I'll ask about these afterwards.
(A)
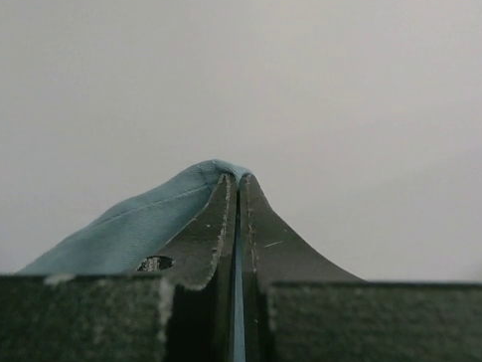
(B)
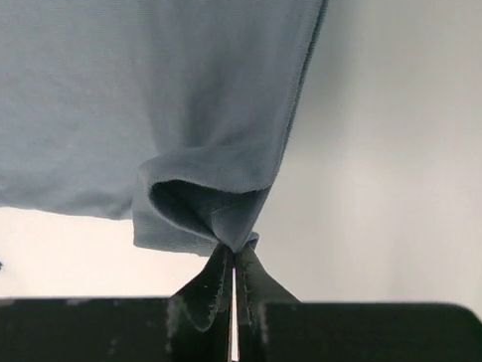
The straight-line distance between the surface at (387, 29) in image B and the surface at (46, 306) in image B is 6.6 inches.
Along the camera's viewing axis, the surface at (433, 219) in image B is 8.7 inches out.
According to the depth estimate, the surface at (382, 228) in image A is 18.2 inches from the camera.
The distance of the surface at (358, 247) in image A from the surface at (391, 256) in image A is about 1.7 inches.
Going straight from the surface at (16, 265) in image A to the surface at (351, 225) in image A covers 19.1 inches.
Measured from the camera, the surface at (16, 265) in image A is 21.3 inches away.
